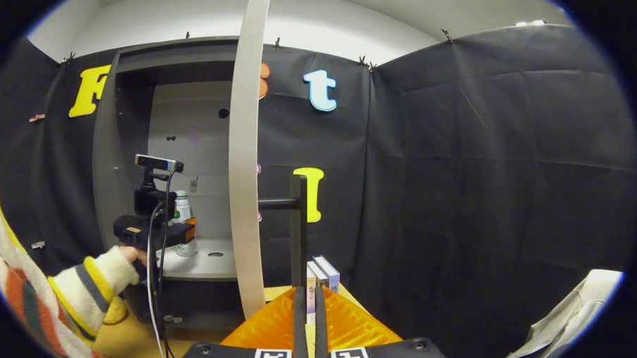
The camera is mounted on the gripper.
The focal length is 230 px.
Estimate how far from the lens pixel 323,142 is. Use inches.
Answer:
36.9 in.
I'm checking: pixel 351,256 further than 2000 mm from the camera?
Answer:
No.
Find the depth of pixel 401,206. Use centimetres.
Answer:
91.5 cm.
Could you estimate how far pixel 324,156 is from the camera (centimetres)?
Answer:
94.1 cm.
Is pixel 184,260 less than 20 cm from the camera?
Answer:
No.
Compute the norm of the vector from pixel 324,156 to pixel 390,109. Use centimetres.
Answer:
40.2 cm.
